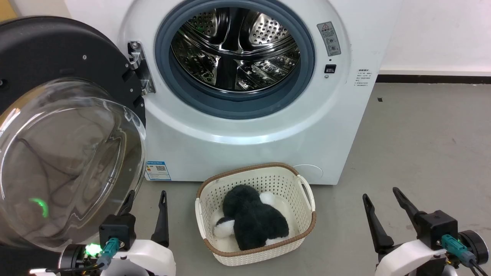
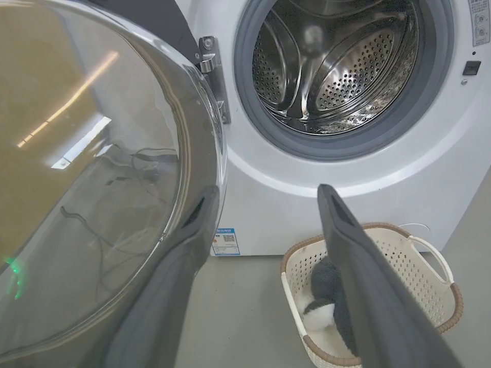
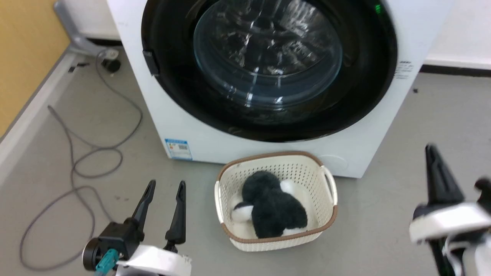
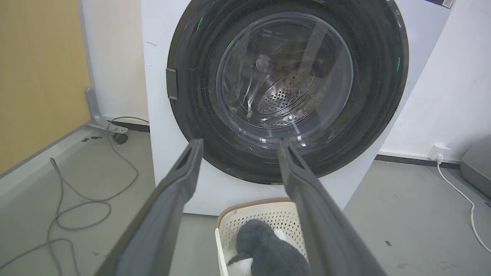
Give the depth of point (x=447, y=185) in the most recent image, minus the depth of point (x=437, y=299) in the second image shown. 58.6 cm
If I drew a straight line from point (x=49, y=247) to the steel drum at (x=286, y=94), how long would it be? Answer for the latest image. around 78.1 cm
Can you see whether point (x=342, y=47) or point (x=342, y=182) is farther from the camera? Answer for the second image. point (x=342, y=47)
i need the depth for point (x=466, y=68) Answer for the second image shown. around 34.0 cm
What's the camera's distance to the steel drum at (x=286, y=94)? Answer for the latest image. around 47.6 cm
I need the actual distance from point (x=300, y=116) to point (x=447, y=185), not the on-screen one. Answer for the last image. around 119.5 cm
